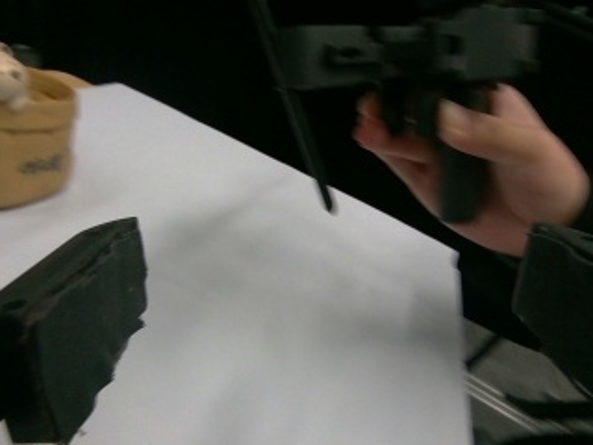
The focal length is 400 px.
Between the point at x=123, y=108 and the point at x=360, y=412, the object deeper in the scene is the point at x=123, y=108.
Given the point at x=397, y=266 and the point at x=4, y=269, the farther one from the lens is the point at x=397, y=266.
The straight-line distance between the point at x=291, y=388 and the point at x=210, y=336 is 5.9 cm.
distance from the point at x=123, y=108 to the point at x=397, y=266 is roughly 37.8 cm
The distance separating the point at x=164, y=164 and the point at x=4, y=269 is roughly 20.3 cm.
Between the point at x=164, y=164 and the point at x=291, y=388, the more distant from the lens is the point at x=164, y=164.
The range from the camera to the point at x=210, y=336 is 25.1 cm.
